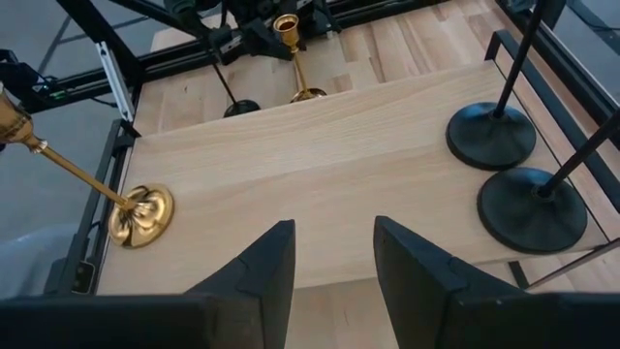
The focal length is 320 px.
Is the strip of image to the left of the black holder at pixel 533,209 wider than the strip to its right?
(a) yes (b) no
a
If the camera pans right, will the black holder at pixel 533,209 drift toward the middle of the frame?
(a) yes (b) no
a
